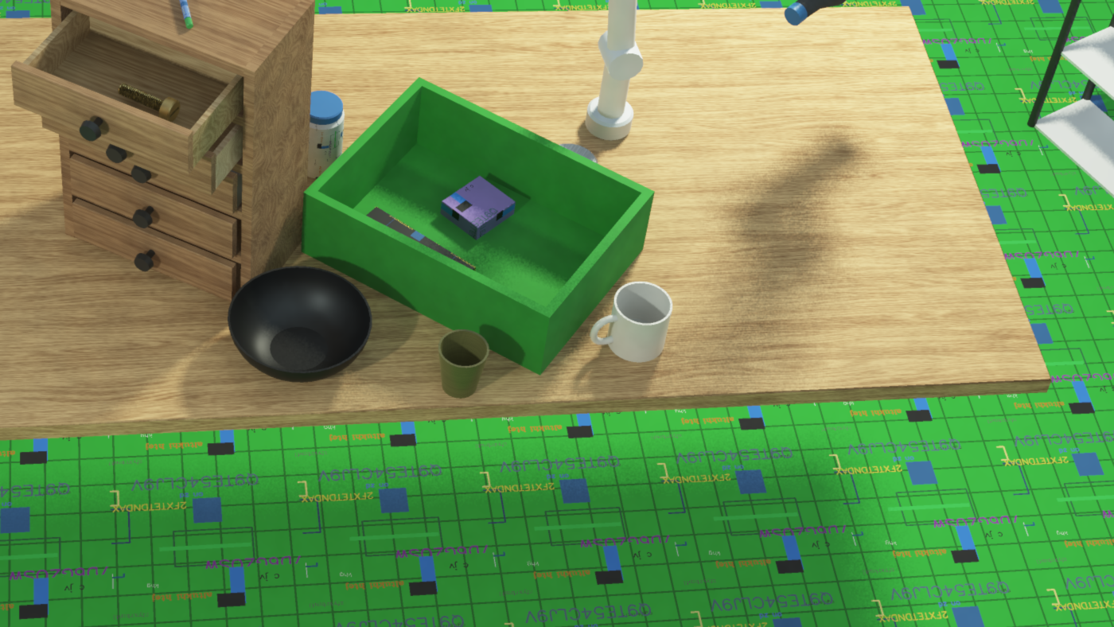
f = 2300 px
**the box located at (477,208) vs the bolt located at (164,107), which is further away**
box

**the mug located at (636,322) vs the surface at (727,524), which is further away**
surface at (727,524)

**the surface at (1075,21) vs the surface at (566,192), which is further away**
surface at (1075,21)

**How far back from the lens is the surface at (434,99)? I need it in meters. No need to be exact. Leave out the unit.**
3.4

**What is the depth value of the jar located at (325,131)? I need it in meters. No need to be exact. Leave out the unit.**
3.3

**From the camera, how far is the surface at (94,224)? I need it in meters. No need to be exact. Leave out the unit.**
3.2

